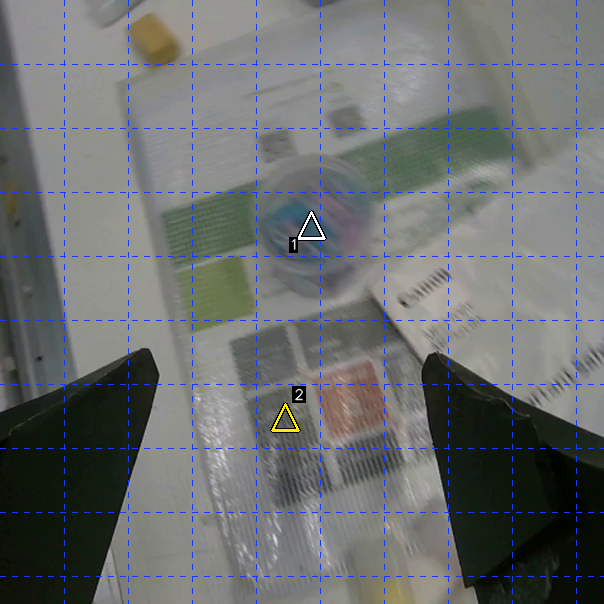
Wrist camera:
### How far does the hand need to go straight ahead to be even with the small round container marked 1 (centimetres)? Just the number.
13.6

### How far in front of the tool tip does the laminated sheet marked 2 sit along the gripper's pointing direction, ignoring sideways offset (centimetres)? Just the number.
4.0

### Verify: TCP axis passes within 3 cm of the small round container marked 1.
No.

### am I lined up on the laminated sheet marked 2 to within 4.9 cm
No.

